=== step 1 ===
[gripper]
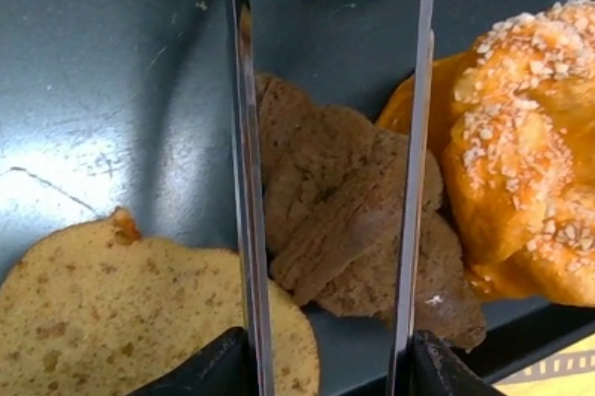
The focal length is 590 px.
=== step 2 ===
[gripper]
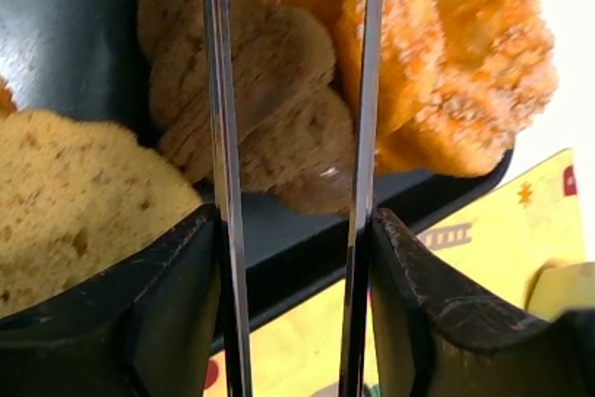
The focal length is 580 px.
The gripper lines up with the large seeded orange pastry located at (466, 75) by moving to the right.
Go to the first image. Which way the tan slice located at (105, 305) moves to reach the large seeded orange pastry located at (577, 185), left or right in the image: right.
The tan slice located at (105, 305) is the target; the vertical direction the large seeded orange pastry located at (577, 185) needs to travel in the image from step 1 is down.
